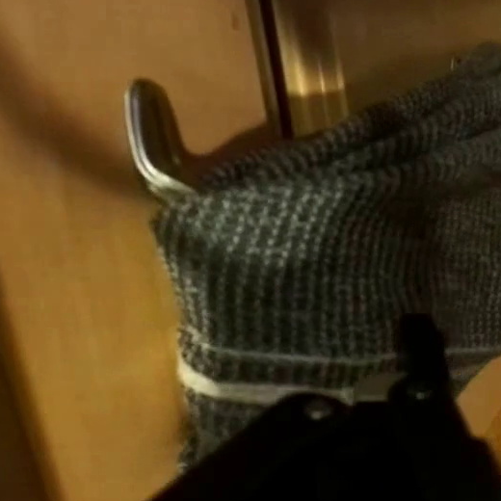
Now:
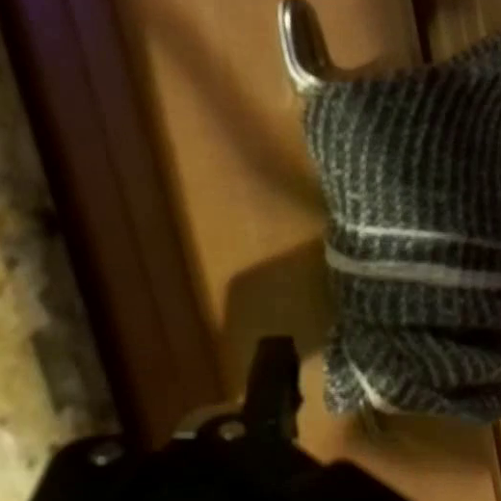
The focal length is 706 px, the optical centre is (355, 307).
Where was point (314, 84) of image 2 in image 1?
[168, 184]
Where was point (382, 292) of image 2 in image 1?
[242, 416]
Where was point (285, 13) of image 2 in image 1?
[133, 96]
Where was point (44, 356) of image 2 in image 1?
out of view
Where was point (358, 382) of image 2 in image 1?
hidden
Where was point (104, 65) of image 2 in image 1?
out of view
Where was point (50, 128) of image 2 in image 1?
out of view
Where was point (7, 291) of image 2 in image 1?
out of view
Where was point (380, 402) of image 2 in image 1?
out of view
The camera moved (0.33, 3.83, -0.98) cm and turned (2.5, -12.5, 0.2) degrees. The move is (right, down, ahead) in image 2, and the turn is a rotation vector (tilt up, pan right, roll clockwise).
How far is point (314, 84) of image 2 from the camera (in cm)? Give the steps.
In image 1: (168, 184)
Lens distortion: small
Without the rotation = (168, 184) rotated by (-2.5, 12.5, -0.2) degrees = (327, 219)
Shift in y = 219 - 84 = 135 px
Pixels from centre = 219 - 307 = -88 px
Depth = (focal length * move down - pixels from centre * move ahead) / shift = (706 * 3.83 - (-88) * (-0.98)) / 135 = (2703.98 - 86.24) / 135 = 2617.74 / 135 = 19.4 cm
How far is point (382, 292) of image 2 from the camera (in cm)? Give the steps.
In image 1: (242, 416)
Lens distortion: small
Without the rotation = (242, 416) rotated by (-2.5, 12.5, -0.2) degrees = (397, 447)
Shift in y = 447 - 292 = 155 px
Pixels from centre = 447 - 307 = 140 px
Depth = (focal length * move down - pixels from centre * move ahead) / shift = (706 * 3.83 - 140 * (-0.98)) / 155 = (2703.98 - (-137.2)) / 155 = 2841.18 / 155 = 18.3 cm
